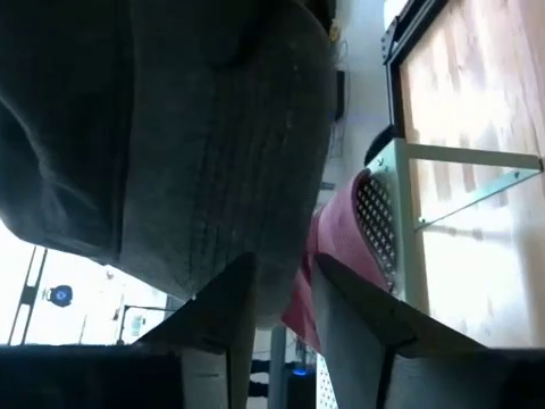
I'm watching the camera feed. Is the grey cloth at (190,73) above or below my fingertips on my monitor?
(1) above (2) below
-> 1
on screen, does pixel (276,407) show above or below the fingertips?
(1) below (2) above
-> 1
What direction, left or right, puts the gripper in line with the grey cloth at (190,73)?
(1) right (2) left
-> 2
